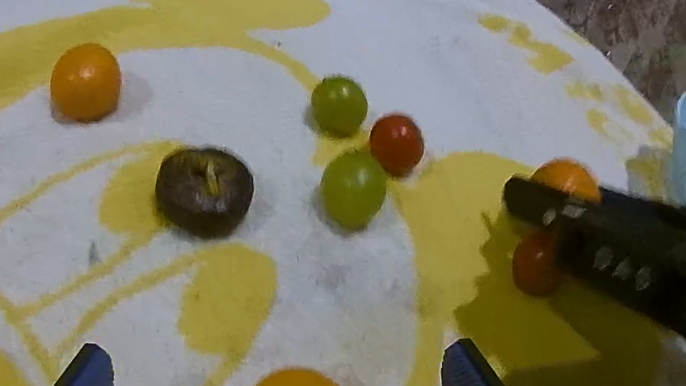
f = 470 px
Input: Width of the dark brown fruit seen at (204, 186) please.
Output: 38 mm
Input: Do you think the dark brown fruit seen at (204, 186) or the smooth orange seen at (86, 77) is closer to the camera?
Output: the dark brown fruit
